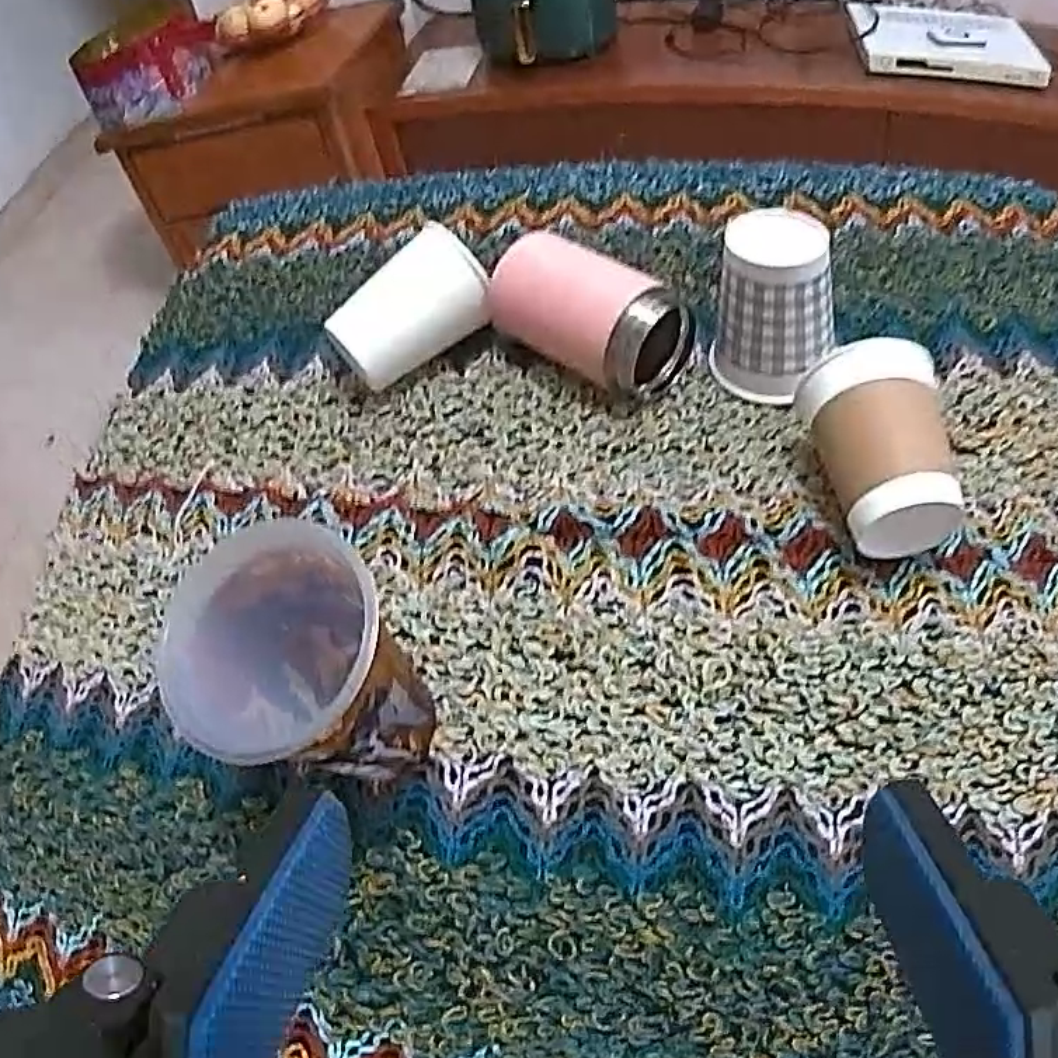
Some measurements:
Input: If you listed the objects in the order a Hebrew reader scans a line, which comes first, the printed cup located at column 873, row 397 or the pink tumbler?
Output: the printed cup
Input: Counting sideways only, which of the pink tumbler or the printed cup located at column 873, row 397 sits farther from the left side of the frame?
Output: the printed cup
